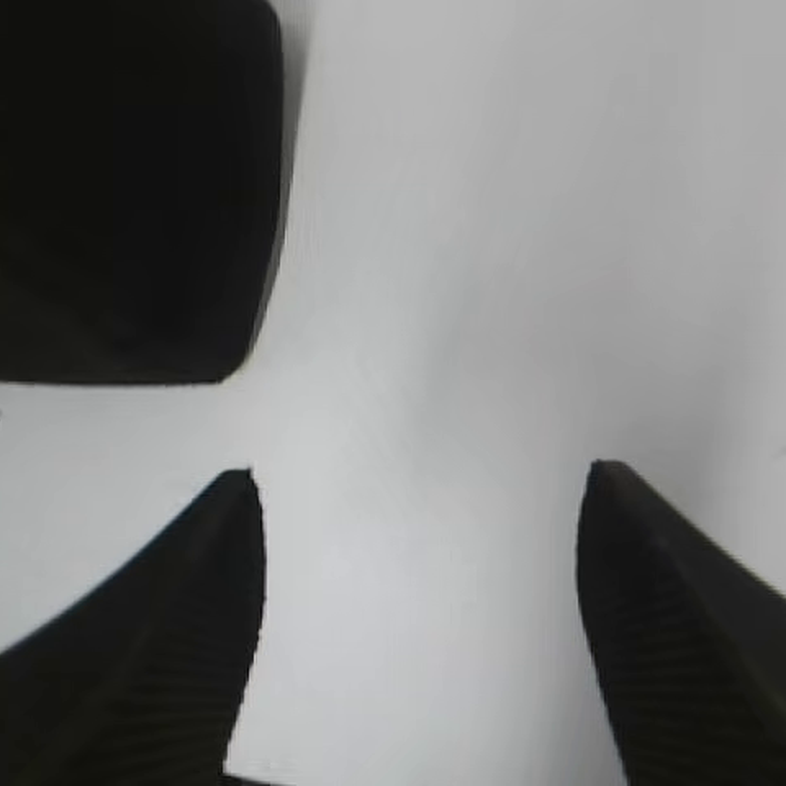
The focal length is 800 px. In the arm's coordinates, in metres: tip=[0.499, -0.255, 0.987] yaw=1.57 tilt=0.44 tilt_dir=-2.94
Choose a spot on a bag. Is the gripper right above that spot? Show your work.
Bag: at (85, 182)
Where the gripper would land: (462, 428)
Gap right in the picture ~ -0.095 m
Gap up in the picture ~ 0.074 m
Picture right, in the arm's axes = (cos(yaw), sin(yaw)) = (cos(1.57), sin(1.57)) = (0.001, 1.000)
Picture up, in the arm's axes = (-sin(yaw), cos(yaw)) = (-1.000, 0.001)
Move = gap right * picture right + gap up * picture up = -0.095 * (0.001, 1.000) + 0.074 * (-1.000, 0.001) = (-0.074, -0.095) m
Target = tip + move = (0.499, -0.255) + (-0.074, -0.095) = (0.425, -0.350) m
Length of the move = sqrt((-0.074)**2 + (-0.095)**2) = 0.120 m
Lined up (within 0.02 m)? 0.120 >= 0.02, so no
